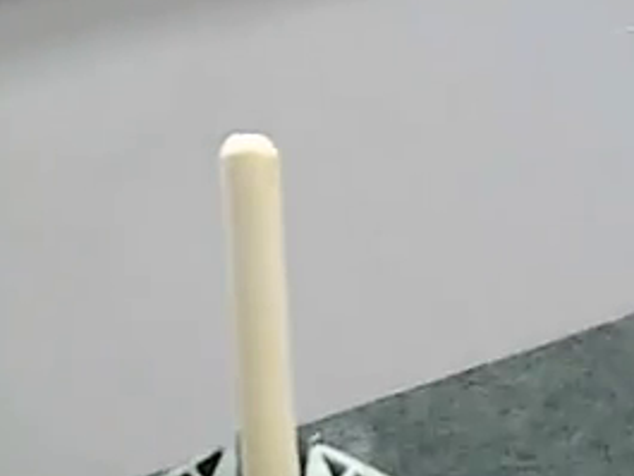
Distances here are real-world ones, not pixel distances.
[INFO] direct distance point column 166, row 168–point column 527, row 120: 15.4 centimetres
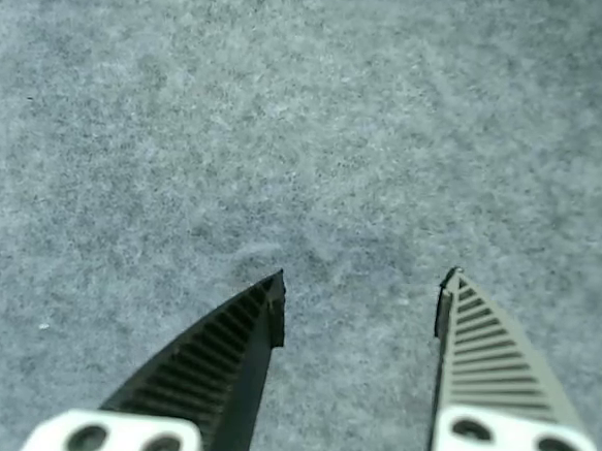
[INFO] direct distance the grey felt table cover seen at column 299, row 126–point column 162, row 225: 5.5 centimetres
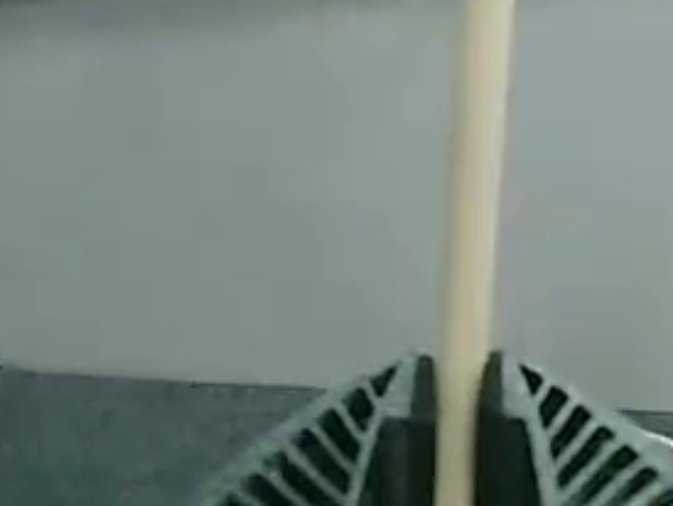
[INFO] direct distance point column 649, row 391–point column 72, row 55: 35.0 centimetres
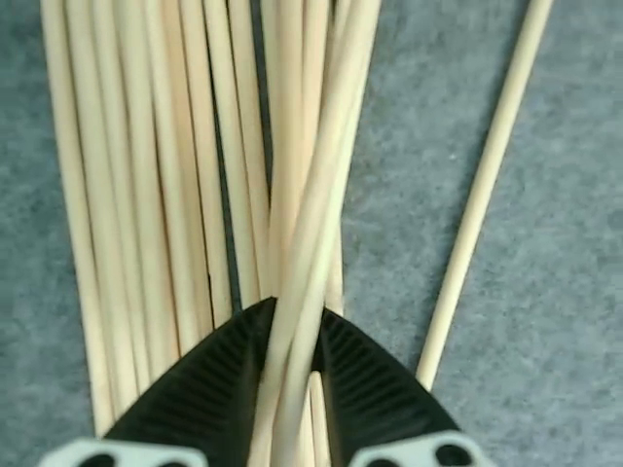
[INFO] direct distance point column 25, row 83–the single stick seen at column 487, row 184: 13.6 centimetres
